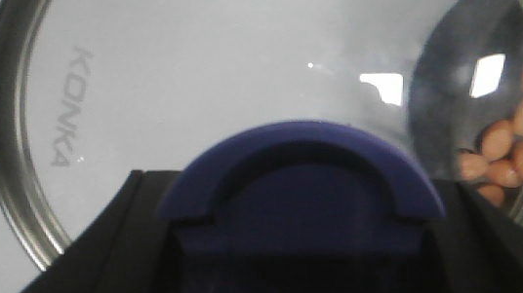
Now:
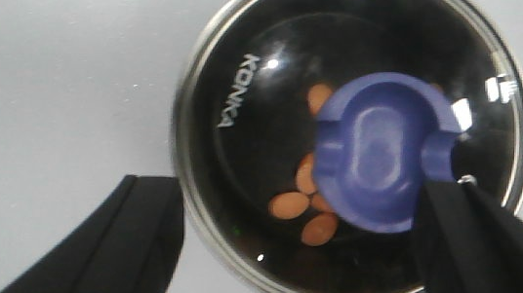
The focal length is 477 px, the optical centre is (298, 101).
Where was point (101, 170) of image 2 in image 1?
[299, 80]
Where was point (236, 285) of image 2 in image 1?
hidden
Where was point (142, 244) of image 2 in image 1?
on the gripper
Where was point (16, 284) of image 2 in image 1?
on the gripper
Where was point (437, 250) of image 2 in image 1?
on the gripper
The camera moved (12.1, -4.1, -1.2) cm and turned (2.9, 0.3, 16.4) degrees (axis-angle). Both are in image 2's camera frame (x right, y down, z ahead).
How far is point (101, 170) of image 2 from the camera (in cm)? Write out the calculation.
In image 1: (299, 80)
Lens distortion: small
Without the rotation = (299, 80) rotated by (-2.9, -0.3, -16.4) degrees = (294, 105)
Parallax in x = 294 - 101 = 193 px
Pixels from centre = 294 - 298 = -4 px
Depth = (focal length * move right - pixels from centre * move ahead) / parallax = (477 * 12.1 - (-4) * (-1.2)) / 193 = (5771.7 - 4.8) / 193 = 5766.9 / 193 = 29.9 cm
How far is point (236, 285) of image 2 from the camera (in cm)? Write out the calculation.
In image 1: hidden, so can't triangulate
Depth ~ 31.6 cm
